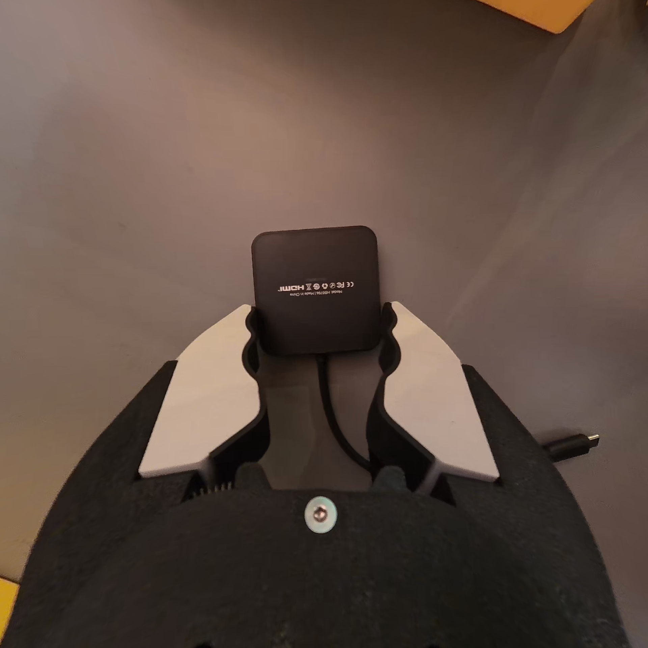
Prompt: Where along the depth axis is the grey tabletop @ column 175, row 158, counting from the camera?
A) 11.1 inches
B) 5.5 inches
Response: B)

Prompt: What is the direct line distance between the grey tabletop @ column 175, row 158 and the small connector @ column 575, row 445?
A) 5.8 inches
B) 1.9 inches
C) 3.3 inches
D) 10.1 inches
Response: D)

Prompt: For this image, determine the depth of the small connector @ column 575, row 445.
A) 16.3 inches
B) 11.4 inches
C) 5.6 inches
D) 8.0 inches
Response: C)

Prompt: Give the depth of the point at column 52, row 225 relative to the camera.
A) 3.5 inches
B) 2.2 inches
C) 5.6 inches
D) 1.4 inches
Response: C)

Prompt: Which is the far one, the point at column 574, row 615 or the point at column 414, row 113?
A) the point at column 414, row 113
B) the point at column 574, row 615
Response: A)

